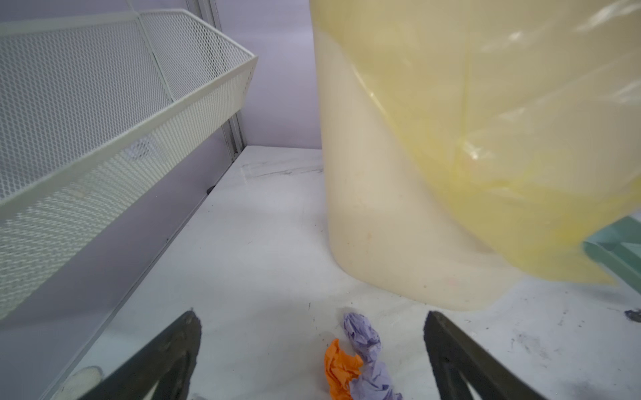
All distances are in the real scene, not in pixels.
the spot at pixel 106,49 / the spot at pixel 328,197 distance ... 10.2 inches
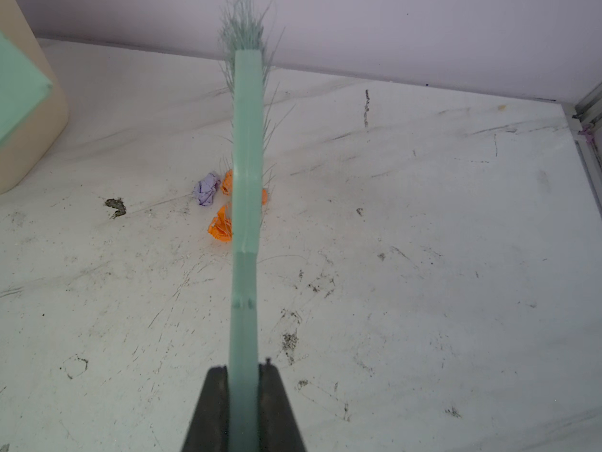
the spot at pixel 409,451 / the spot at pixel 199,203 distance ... 12.0 inches
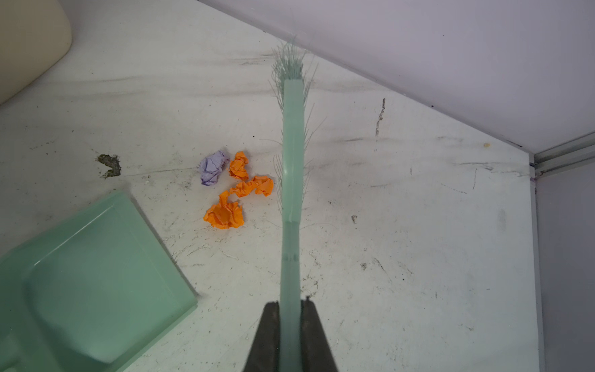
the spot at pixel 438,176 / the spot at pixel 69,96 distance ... 20.1 inches
